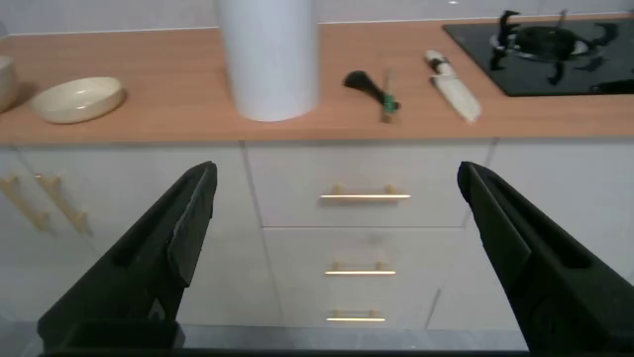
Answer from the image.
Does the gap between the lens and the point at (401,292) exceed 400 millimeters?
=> yes
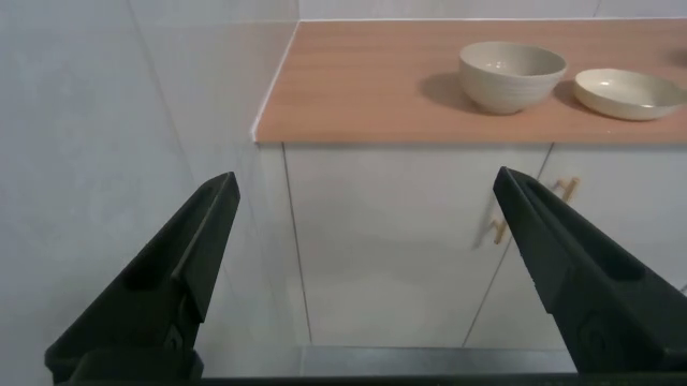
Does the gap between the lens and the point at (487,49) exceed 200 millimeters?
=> yes
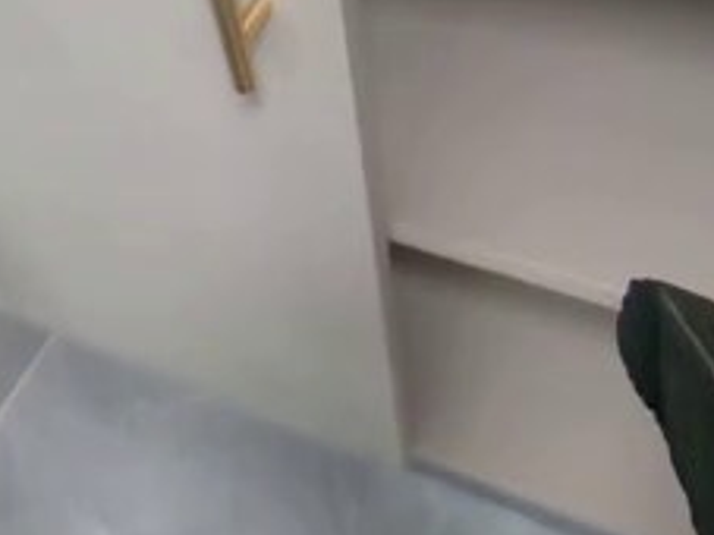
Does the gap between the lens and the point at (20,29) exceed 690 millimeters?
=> no
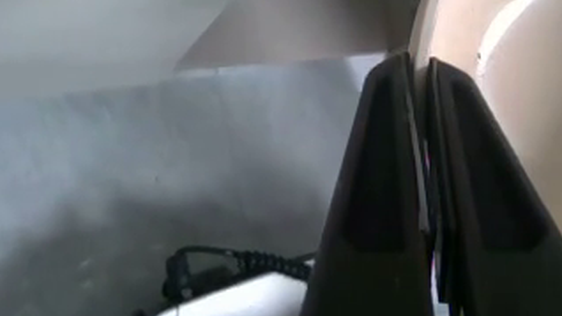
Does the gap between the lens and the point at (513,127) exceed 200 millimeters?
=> no
